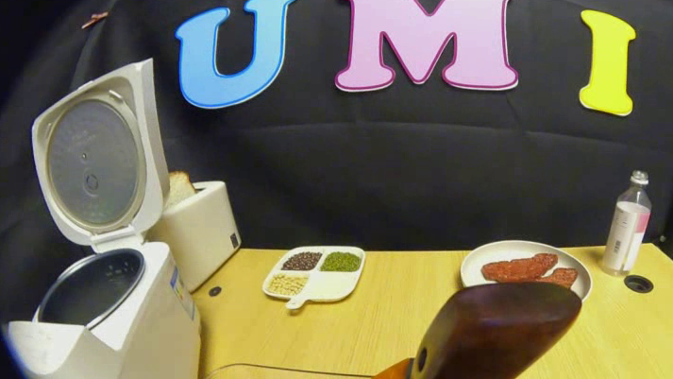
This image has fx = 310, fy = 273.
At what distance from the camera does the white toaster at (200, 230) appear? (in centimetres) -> The depth is 51.4 cm.
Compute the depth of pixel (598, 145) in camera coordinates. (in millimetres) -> That's 478 mm.
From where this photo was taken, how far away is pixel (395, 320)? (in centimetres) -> Pixel (395, 320) sits about 35.2 cm away.
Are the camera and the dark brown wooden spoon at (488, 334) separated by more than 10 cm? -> no
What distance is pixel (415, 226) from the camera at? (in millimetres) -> Depth: 628 mm.
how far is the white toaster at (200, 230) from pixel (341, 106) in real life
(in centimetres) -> That's roughly 37.2 cm.
